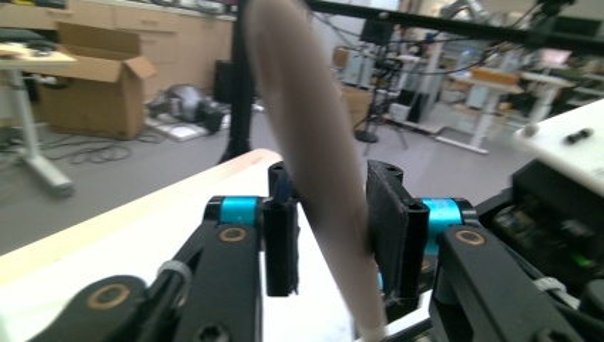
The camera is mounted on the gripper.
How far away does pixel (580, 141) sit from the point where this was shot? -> ~0.13 m.
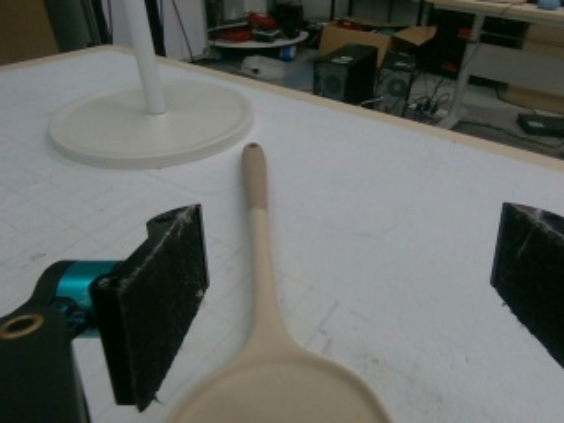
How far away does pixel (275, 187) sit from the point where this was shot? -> ~0.32 m.
